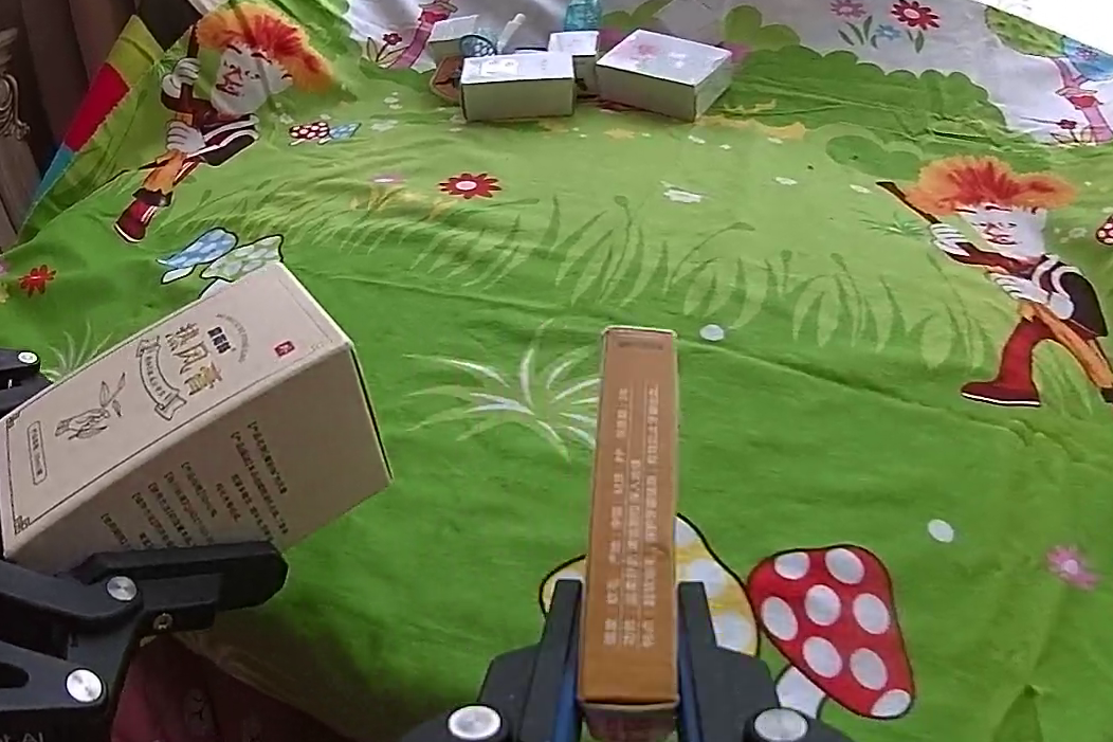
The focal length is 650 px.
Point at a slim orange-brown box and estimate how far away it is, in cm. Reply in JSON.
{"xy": [634, 512], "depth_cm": 10.9}
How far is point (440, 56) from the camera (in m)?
0.469
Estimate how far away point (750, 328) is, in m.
0.276
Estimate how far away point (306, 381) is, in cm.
12.9
